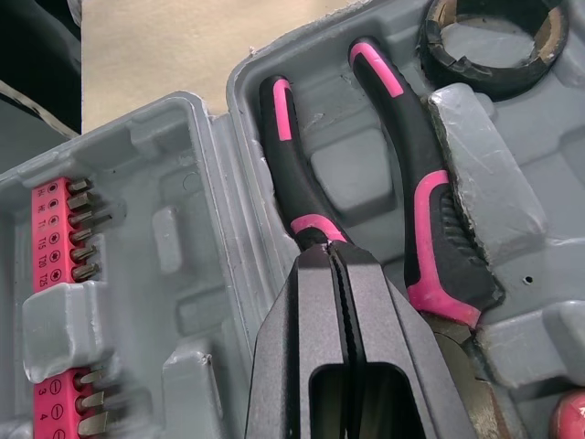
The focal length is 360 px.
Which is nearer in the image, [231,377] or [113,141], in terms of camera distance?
[231,377]

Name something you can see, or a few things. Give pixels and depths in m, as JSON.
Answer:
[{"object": "pliers", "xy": [430, 206], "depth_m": 0.104}]

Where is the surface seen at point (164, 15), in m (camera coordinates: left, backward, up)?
(0.071, -0.192, 0.110)

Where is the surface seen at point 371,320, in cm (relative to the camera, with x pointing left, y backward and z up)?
(-1.3, -6.4, -1.8)

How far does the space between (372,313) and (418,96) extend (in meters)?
0.083

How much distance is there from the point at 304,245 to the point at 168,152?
0.074 m

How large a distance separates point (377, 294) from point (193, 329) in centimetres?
7.4

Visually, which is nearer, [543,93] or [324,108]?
[543,93]

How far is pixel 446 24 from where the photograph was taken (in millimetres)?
129

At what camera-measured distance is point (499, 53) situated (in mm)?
122

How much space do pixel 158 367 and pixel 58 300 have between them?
4.4 centimetres

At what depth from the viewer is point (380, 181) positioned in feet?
0.399

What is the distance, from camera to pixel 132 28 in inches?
7.68

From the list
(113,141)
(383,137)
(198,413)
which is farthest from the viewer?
(113,141)

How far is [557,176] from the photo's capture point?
105mm

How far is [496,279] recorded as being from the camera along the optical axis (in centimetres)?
10.3

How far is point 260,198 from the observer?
0.389 feet

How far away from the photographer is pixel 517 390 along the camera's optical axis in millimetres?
94
